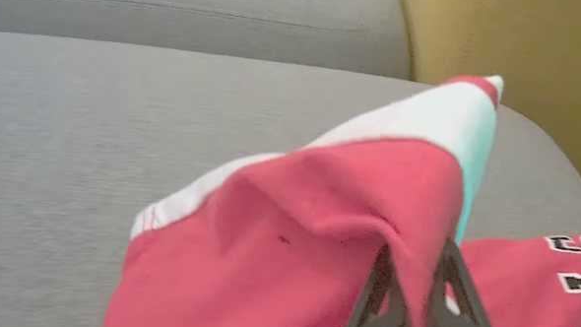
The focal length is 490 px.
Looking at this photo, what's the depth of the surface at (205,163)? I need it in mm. It's about 290mm away.
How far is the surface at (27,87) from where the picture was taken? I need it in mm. It's 334mm away.
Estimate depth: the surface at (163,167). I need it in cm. 28.4cm.
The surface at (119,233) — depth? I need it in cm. Approximately 24.7cm.
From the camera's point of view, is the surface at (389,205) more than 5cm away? yes
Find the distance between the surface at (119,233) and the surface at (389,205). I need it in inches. That's roughly 7.2in.
